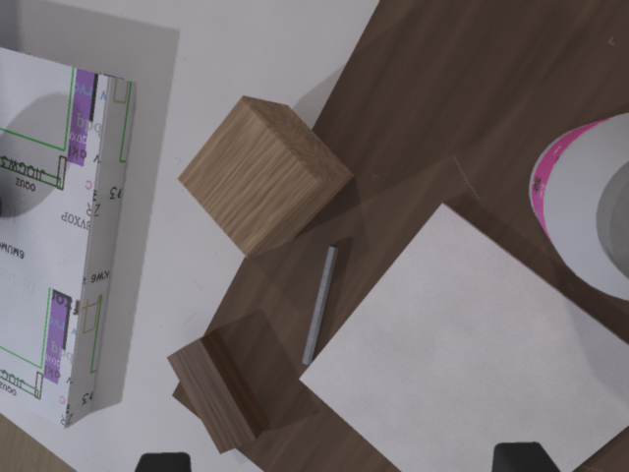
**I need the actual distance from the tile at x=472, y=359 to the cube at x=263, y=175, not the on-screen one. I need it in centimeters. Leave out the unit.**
11.1

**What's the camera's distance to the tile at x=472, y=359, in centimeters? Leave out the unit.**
19.6

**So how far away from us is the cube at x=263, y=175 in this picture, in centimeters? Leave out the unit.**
17.3

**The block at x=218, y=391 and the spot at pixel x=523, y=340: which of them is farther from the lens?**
block at x=218, y=391

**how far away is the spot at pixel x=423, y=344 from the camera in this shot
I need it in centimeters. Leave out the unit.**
20.2

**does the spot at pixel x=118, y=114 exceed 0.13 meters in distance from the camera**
Yes.

